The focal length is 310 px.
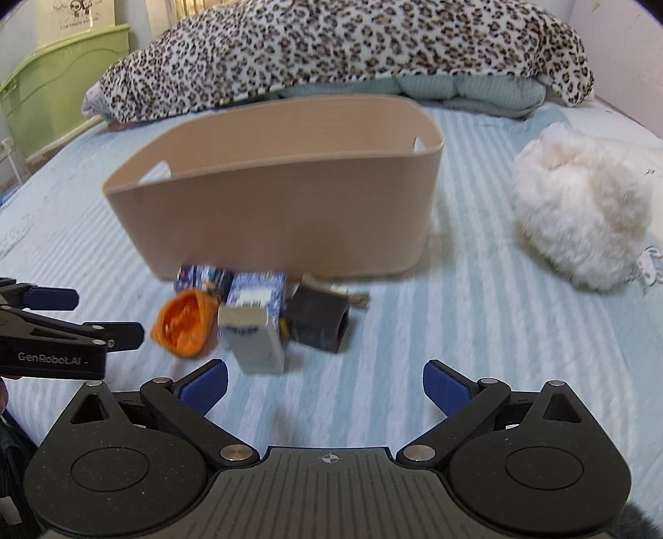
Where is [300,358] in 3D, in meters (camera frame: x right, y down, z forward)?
(-0.022, 0.049, 0.222)

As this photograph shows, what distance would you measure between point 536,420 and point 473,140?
0.553m

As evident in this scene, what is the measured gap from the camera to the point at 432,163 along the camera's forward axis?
7.30 inches

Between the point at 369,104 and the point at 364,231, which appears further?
the point at 369,104

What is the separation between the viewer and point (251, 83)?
0.627 m

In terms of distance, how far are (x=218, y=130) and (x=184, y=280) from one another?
0.217m

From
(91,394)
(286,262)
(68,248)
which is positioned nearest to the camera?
(91,394)

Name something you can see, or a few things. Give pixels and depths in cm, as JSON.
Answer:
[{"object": "leopard-print blanket", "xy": [332, 50], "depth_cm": 54.1}, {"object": "striped bedsheet", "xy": [477, 332], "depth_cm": 22.2}, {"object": "white fluffy cushion", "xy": [580, 207], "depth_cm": 20.6}]

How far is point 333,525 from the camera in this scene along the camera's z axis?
0.040m

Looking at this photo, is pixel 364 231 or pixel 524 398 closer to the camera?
pixel 524 398

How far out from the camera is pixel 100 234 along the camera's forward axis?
0.355 metres

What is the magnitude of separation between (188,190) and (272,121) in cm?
19.9

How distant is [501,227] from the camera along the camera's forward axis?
11.73 inches

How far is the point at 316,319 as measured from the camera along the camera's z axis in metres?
0.209

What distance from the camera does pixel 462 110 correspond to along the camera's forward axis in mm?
582

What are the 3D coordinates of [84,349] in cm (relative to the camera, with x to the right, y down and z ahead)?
(-12.7, 3.0, 12.1)

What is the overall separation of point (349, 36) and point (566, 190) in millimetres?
582

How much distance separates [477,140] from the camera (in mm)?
474
